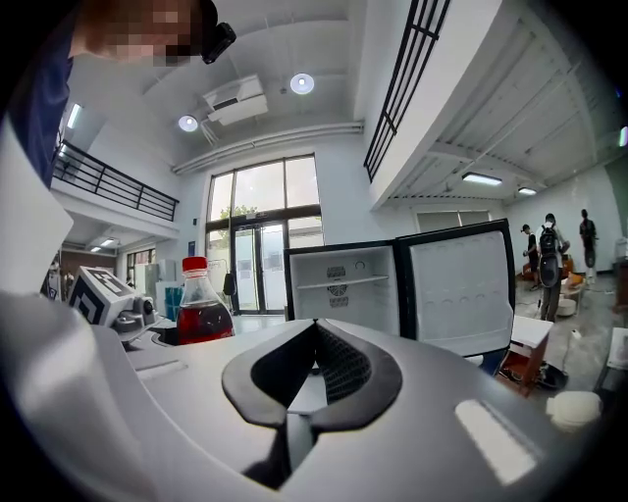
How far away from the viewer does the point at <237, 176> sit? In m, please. 4.16 m.
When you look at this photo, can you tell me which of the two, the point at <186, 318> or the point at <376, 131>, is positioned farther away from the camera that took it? The point at <376, 131>.
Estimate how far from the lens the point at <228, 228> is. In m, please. 3.91 m.
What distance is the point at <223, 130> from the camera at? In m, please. 3.38 m.
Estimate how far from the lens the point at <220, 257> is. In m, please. 3.82 m.
